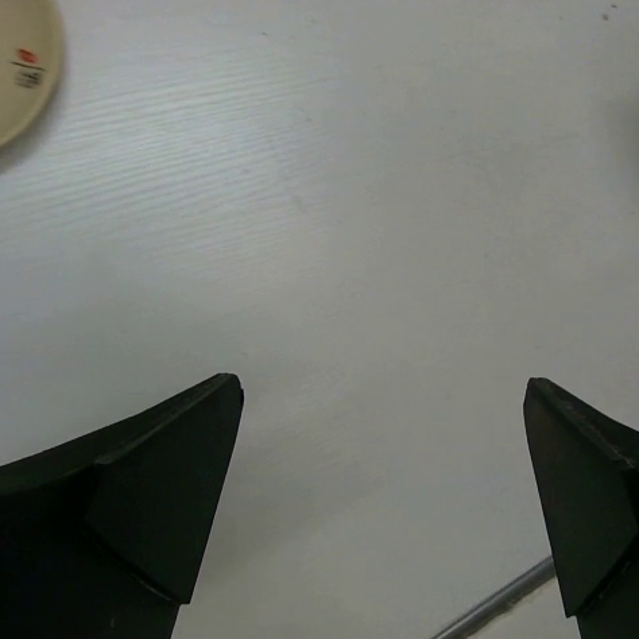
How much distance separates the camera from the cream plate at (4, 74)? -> 28.3 cm
